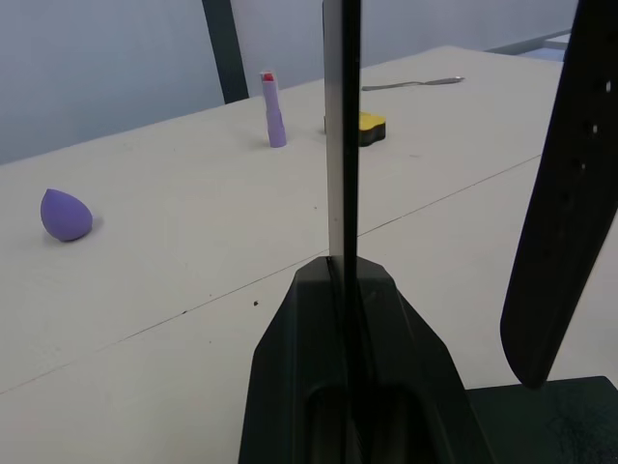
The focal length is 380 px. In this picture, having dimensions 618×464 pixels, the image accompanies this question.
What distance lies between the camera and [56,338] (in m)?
0.224

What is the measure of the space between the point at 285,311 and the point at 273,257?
7.61 inches

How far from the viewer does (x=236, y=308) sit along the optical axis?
0.227 metres

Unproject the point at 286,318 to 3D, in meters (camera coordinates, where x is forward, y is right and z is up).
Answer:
(0.069, -0.004, -0.016)

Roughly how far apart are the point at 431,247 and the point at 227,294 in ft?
0.442

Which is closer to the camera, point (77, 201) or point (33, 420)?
point (33, 420)

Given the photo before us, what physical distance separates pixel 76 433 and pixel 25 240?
0.721 feet

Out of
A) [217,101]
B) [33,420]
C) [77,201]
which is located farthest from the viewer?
[217,101]

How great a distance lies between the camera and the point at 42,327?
234 mm

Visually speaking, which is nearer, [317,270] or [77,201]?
[317,270]

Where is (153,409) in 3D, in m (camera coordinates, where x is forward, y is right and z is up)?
(0.177, -0.072, -0.084)

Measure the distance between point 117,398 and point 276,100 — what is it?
0.319 metres

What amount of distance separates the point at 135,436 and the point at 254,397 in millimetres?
143

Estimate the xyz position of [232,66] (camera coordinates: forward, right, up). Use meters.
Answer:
(0.718, -0.142, 0.313)

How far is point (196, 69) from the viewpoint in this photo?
692 millimetres

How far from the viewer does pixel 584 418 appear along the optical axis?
144 mm

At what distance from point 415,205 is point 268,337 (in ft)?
0.805

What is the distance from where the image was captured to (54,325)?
0.767 ft

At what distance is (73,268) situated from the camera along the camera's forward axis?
28.1cm

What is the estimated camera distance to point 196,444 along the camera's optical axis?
0.527ft

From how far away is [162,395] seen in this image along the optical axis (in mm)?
183

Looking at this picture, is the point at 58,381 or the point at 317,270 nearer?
the point at 317,270

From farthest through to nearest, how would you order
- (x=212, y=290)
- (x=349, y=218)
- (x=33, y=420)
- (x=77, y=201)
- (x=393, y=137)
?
1. (x=393, y=137)
2. (x=77, y=201)
3. (x=212, y=290)
4. (x=33, y=420)
5. (x=349, y=218)
